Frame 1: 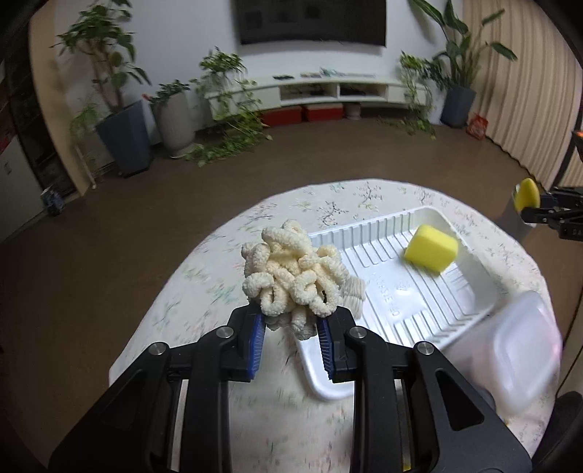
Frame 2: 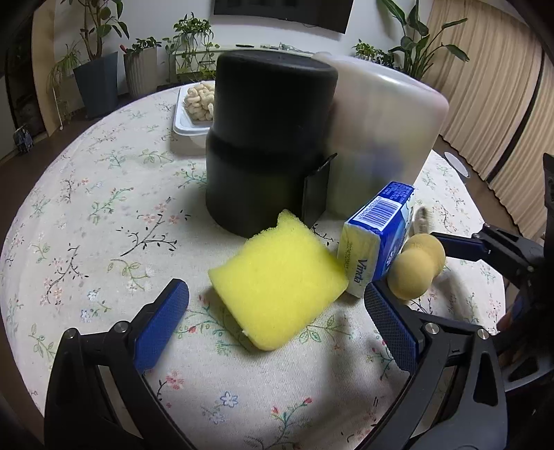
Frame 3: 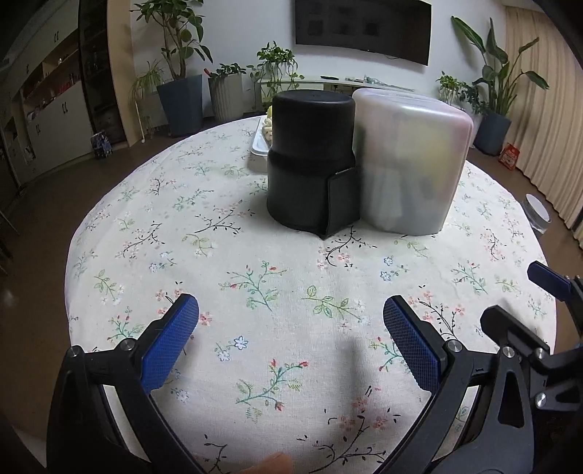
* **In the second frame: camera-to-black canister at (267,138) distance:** 10 cm
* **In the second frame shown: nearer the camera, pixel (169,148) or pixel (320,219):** pixel (320,219)
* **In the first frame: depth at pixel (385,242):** 31 cm
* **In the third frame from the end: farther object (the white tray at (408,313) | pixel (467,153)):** pixel (467,153)
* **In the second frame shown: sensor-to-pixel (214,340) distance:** 10 cm
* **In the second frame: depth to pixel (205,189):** 18 cm
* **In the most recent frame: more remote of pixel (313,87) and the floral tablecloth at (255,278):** pixel (313,87)
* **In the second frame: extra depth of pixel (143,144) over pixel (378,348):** 10 cm
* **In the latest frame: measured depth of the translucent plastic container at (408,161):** 15 cm
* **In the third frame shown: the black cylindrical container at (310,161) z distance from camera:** 16 cm
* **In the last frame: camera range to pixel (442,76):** 145 cm
